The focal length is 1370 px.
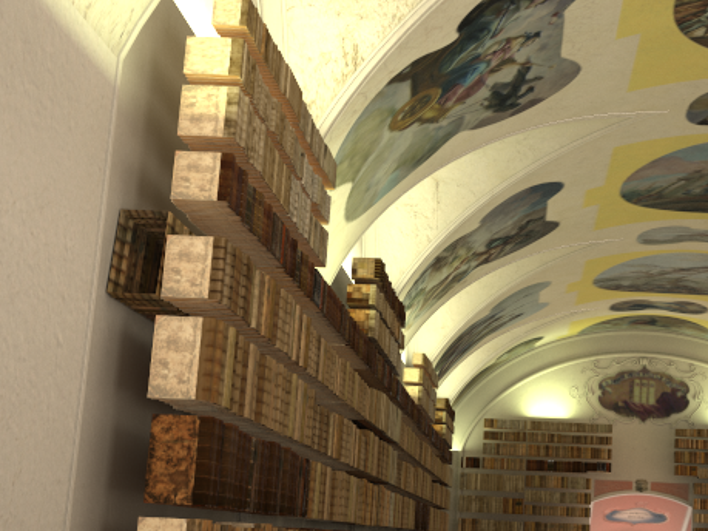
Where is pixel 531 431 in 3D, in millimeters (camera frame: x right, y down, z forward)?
(4768, 4458, 36611)

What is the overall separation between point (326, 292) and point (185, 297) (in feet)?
13.2

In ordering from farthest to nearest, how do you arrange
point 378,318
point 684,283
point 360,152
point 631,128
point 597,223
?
1. point 684,283
2. point 597,223
3. point 631,128
4. point 378,318
5. point 360,152

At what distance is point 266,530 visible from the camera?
31.5 feet

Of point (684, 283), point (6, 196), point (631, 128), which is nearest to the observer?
point (6, 196)

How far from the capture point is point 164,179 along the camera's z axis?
354 inches

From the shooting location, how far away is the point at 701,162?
20380 mm

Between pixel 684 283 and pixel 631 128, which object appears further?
pixel 684 283

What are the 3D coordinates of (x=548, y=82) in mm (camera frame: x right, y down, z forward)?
(2202, -2076, 15345)

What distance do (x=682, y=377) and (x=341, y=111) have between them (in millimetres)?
26290

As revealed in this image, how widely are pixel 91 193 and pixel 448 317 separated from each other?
20140 millimetres

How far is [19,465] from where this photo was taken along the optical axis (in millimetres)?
6460

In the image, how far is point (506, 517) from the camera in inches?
1428

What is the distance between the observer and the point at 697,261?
27.6 meters

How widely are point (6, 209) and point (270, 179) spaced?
310 centimetres

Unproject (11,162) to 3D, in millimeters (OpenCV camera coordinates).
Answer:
(-1486, -452, 6171)

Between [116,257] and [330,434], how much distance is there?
194 inches

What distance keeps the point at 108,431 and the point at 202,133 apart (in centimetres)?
179

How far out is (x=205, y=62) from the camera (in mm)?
8072

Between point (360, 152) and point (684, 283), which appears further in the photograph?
point (684, 283)

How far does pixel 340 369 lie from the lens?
42.3 feet

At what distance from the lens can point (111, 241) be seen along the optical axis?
26.1 ft

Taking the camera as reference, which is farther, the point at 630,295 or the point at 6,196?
the point at 630,295
